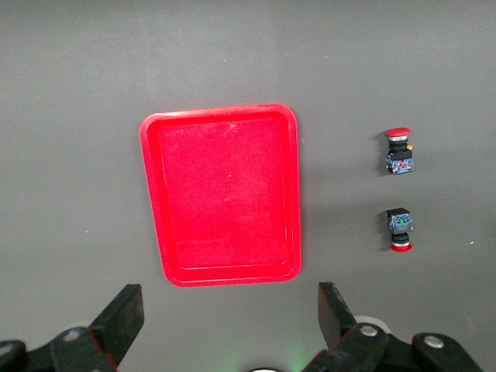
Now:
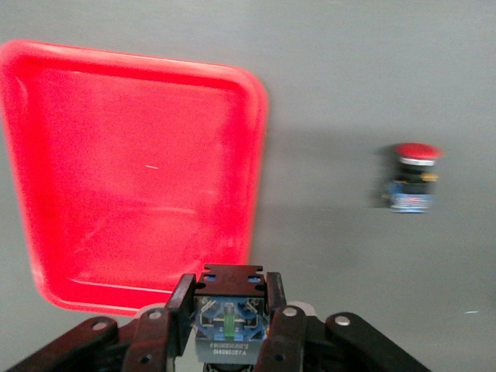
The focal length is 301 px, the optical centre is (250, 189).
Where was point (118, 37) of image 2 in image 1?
[203, 101]
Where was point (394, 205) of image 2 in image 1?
[393, 170]
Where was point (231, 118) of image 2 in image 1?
[277, 135]
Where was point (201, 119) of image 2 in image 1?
[258, 139]
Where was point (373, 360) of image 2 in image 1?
on the gripper
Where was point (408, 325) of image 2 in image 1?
[429, 261]
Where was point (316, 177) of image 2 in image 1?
[337, 162]
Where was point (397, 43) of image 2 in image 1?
[369, 71]
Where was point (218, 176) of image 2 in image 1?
[273, 173]
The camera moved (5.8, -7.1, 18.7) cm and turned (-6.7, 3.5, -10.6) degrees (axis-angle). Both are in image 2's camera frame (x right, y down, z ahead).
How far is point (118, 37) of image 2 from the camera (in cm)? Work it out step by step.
Match in image 1: (203, 101)
Lens distortion: small
With the camera's turn undone = (203, 101) rotated by (6.7, -3.5, 10.6) degrees = (203, 51)
Parallax in x = 203 - 118 = 85 px
Pixels from centre = 203 - 250 = -47 px
Depth = (focal length * move right - pixels from centre * move ahead) / parallax = (301 * 5.8 - (-47) * 18.7) / 85 = (1745.8 - (-878.9)) / 85 = 2624.7 / 85 = 30.9 cm
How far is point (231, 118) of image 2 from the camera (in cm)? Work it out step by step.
Match in image 1: (277, 135)
Lens distortion: small
With the camera's turn undone = (277, 135) rotated by (6.7, -3.5, 10.6) degrees = (272, 103)
Parallax in x = 272 - 231 = 41 px
Pixels from centre = 272 - 250 = 22 px
Depth = (focal length * move right - pixels from centre * move ahead) / parallax = (301 * 5.8 - 22 * 18.7) / 41 = (1745.8 - 411.4) / 41 = 1334.4 / 41 = 32.5 cm
